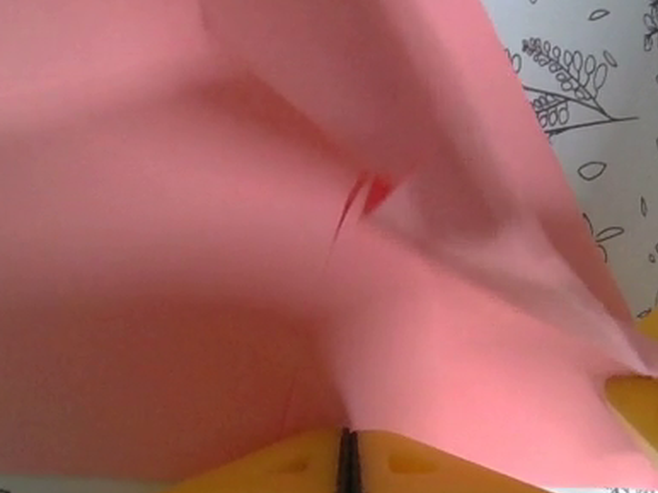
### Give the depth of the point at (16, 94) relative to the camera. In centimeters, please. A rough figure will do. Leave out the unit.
8

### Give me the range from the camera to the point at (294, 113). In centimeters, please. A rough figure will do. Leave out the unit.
9

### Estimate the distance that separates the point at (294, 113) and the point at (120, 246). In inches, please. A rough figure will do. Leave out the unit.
1

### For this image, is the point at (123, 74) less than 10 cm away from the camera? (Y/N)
Y

